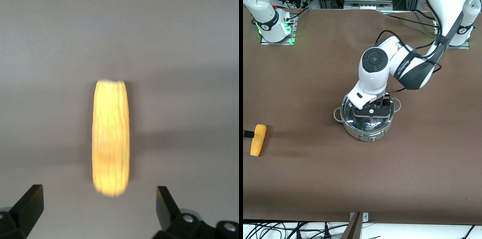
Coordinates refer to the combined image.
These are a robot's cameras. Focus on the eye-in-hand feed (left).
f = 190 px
Operator: I'd like the real length of the cob at pixel (x=111, y=137), please. Answer in inches. Leave out the unit.
Robot: 6.2
Operator: Could you tell me the width of the cob at pixel (x=111, y=137)? Answer in inches. Leave out the unit.
Robot: 1.9
